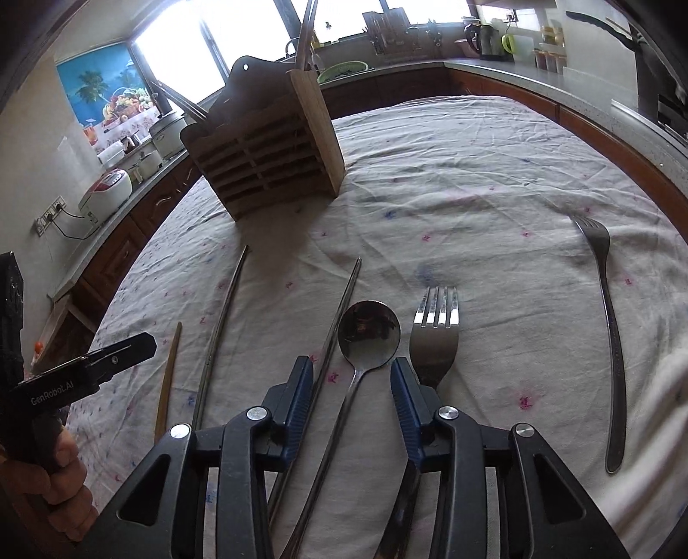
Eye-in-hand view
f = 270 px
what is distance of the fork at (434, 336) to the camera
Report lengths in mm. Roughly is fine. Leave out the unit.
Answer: 120
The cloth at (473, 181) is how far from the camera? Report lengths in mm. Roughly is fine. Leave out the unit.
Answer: 211
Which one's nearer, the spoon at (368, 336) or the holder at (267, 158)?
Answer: spoon
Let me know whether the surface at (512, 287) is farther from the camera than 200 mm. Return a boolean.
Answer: False
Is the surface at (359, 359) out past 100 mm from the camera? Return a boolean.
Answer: True
